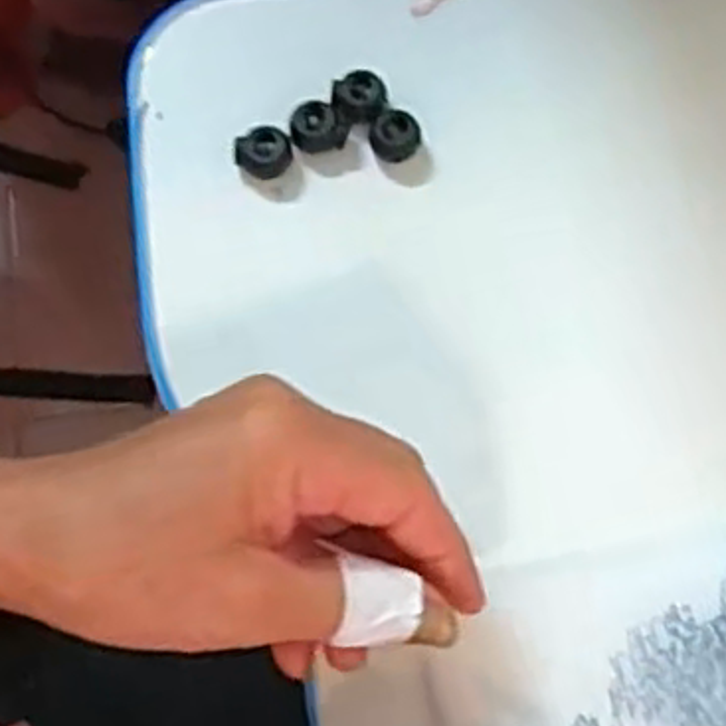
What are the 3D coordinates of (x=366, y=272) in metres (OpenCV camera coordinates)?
(0.001, -0.031, 0.408)

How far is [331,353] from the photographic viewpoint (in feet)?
1.302

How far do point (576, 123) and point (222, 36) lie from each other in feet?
0.425

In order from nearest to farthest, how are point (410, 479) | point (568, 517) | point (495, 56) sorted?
point (410, 479), point (568, 517), point (495, 56)

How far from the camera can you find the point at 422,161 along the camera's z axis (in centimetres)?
41.8

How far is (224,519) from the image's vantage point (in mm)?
301

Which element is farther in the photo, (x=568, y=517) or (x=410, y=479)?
(x=568, y=517)

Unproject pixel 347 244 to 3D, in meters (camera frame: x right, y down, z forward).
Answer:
(-0.005, -0.040, 0.411)

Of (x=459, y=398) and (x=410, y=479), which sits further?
(x=459, y=398)

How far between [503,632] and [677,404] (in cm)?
9.7

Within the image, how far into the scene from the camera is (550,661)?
0.364m

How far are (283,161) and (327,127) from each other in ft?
0.064

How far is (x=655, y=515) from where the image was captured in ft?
1.262

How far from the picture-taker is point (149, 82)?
426 millimetres

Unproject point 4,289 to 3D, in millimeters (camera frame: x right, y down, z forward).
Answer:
(-331, -67, 1131)

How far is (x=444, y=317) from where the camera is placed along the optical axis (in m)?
0.404

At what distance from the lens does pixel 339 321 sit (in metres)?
0.401

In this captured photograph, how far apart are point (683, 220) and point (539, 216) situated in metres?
0.050

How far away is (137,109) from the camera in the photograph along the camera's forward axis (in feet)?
1.395

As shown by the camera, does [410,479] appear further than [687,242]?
No

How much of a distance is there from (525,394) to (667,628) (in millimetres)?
88

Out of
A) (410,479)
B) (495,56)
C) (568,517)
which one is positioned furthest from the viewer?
(495,56)
